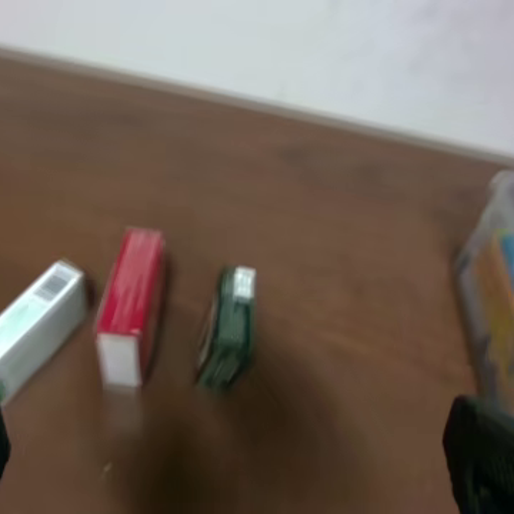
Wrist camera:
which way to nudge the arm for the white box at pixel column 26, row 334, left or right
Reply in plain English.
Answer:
To center on the white box at pixel column 26, row 334, the arm must translate left.
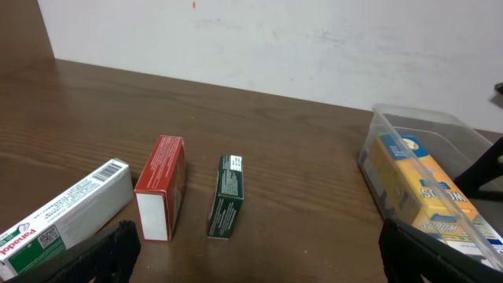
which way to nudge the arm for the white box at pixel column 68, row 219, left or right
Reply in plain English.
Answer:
To center on the white box at pixel column 68, row 219, the arm must translate left.
